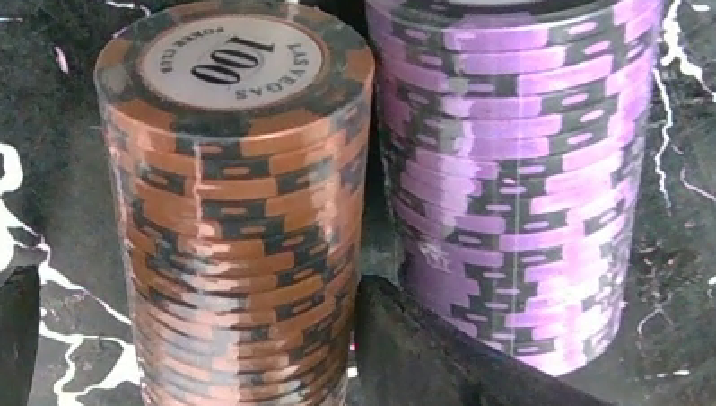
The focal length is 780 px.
Q: Who's farther from the camera here, the spot at <352, 171> or the spot at <562, 370>?
A: spot at <562, 370>
Q: Who's farther from the camera here, the spot at <214, 225> or the spot at <27, 349>?
A: spot at <27, 349>
Q: Who's farther from the camera here, the spot at <104, 381> or the spot at <43, 203>?
A: spot at <104, 381>
Q: What distance is the spot at <149, 340> from the camera at, in inches? Just the number.
A: 5
Q: How far do you reckon the spot at <104, 381> is from the spot at <352, 171>, in inches? Just the number.
A: 4
Q: Q: distance between the spot at <43, 203> and the spot at <562, 370>, in inches? Just the number.
A: 4
Q: Any idea how far the spot at <27, 349> is from the spot at <149, 340>, in inches? Just the number.
A: 1
